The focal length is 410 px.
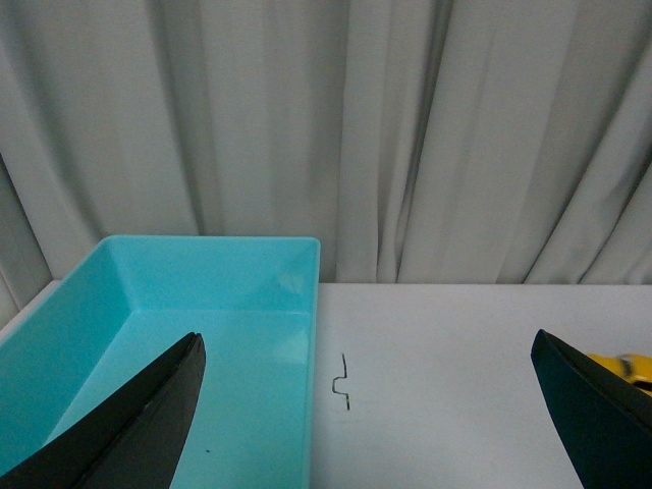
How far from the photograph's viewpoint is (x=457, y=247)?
0.522 meters

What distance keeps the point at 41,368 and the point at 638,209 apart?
26.51 inches

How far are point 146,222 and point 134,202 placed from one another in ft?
0.094

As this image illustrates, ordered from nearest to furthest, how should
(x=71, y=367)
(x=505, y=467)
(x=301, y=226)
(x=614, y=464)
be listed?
(x=614, y=464), (x=505, y=467), (x=71, y=367), (x=301, y=226)

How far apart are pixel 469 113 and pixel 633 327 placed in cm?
34.0

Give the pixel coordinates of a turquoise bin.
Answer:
[205,269]

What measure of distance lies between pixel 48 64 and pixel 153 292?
26.4cm

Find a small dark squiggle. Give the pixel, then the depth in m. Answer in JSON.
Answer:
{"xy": [345, 374], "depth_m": 0.425}

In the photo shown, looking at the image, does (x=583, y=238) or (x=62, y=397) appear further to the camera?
(x=583, y=238)

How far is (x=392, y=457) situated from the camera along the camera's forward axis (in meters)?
0.350

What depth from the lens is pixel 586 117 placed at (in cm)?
45.0

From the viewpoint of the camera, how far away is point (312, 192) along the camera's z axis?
493mm

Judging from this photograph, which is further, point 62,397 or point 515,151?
point 515,151

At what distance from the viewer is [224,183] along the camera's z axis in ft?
1.550

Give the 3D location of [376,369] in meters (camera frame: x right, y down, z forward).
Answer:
(0.054, 0.126, 0.432)

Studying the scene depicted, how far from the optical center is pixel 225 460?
33.7cm

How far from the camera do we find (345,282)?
558mm

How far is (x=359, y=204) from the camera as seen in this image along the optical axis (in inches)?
18.70

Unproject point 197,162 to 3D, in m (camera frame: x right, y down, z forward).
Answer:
(-0.150, -0.103, 0.474)
